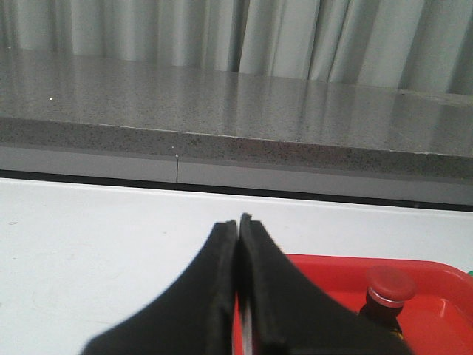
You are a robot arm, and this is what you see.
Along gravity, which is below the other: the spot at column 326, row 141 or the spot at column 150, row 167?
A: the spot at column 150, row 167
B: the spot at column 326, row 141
A
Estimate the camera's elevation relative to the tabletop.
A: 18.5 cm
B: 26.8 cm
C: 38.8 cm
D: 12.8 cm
B
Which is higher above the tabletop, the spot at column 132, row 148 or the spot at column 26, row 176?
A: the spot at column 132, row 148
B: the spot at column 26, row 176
A
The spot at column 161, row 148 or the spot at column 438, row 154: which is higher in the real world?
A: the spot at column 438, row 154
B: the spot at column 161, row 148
A
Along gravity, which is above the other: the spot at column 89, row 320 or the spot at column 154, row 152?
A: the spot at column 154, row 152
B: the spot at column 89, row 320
A
